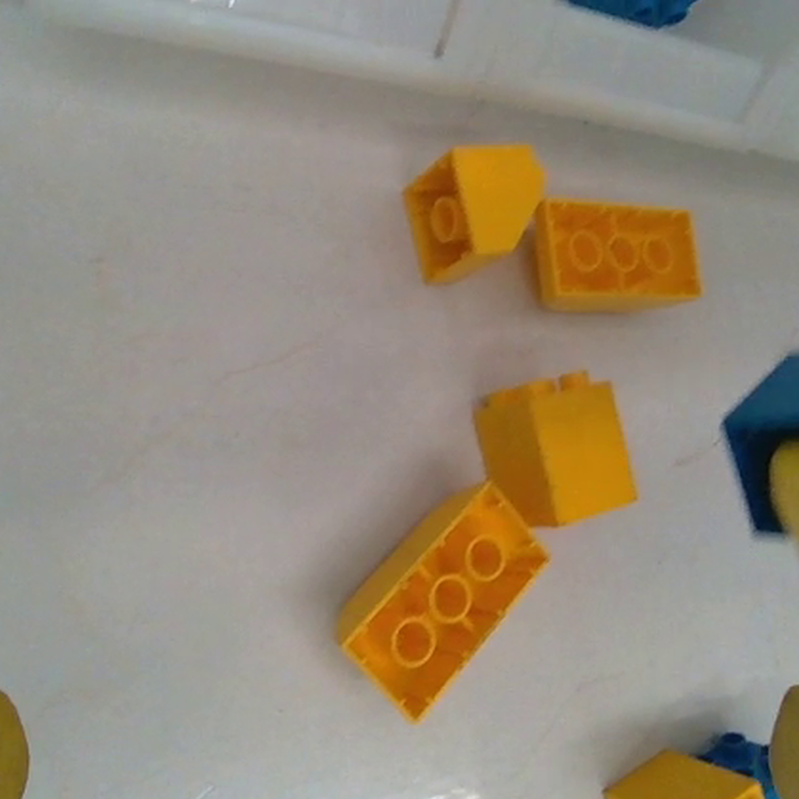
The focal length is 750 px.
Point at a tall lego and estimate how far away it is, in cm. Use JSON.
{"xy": [550, 435], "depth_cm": 21.7}
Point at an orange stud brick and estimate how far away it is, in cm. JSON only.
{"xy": [605, 258], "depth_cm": 24.7}
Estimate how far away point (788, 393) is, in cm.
16.9
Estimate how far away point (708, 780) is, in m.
0.239
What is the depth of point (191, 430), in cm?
20.4
